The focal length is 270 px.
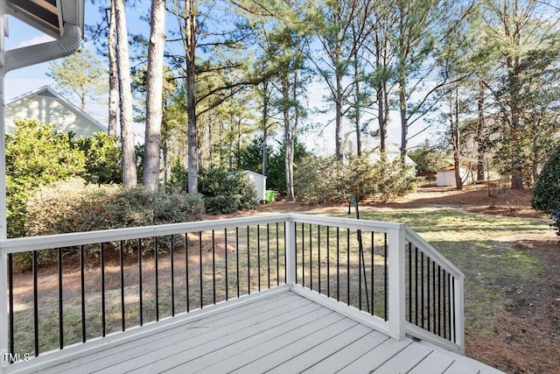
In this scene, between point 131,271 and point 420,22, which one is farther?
point 420,22

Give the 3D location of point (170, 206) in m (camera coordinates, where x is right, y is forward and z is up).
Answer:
(-2.23, 5.43, -0.39)

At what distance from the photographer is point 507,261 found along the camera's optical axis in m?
4.53

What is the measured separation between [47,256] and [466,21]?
1576cm

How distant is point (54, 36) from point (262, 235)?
5506mm

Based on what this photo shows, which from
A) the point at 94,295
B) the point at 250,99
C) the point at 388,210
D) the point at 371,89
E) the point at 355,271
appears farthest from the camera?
the point at 250,99

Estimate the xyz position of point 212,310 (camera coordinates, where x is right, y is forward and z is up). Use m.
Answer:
(-0.63, 2.46, -1.14)

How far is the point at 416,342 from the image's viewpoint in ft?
6.50

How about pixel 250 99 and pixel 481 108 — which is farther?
pixel 250 99

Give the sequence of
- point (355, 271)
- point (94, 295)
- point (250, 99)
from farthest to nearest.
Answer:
point (250, 99), point (355, 271), point (94, 295)

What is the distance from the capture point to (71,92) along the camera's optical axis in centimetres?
1619

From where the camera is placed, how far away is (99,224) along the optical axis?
457 centimetres

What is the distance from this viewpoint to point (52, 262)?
15.9 ft

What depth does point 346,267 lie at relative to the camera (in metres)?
4.57

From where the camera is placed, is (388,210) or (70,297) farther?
(388,210)

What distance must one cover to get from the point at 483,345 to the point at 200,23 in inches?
424

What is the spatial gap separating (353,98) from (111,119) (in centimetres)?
1031

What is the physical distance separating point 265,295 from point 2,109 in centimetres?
259

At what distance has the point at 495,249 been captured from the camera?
5.18 meters

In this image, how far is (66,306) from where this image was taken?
330cm

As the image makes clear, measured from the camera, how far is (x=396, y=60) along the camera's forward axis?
1156cm

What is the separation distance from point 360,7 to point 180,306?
13764 millimetres

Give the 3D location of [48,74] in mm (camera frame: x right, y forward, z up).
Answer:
(-13011, 15023, 6346)
